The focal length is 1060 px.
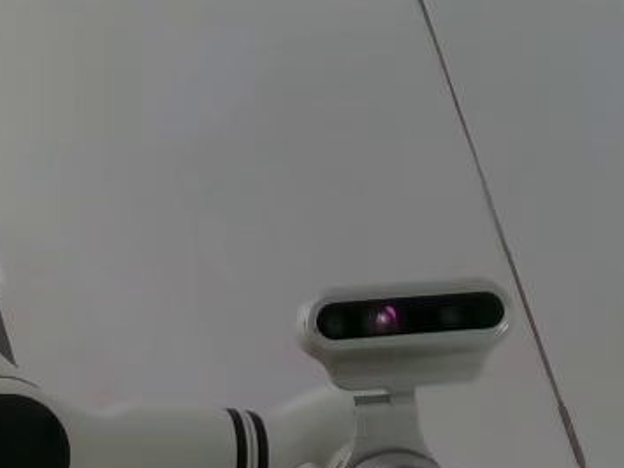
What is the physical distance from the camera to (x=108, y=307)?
76.9 centimetres

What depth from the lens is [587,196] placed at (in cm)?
77.2

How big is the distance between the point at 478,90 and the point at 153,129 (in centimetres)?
23.9

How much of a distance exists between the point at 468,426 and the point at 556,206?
0.169m

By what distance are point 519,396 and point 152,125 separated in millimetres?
329

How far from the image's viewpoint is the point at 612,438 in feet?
2.492

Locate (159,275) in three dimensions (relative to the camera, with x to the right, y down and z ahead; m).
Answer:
(-0.111, 0.030, 0.770)

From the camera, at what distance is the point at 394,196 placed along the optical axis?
772 mm

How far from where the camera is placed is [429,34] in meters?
0.782

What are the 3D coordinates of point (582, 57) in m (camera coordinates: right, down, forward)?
(0.195, -0.128, 0.780)

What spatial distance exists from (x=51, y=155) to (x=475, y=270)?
0.319 meters

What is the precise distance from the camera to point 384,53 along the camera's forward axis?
78.1 cm

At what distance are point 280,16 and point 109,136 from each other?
6.05 inches

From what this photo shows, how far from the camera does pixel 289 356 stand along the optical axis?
764mm

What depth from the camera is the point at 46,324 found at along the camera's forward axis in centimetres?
76.8

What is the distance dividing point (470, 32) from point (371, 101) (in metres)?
0.087

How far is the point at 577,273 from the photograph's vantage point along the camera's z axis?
2.520 ft

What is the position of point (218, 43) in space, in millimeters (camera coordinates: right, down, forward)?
(-69, -141, 782)
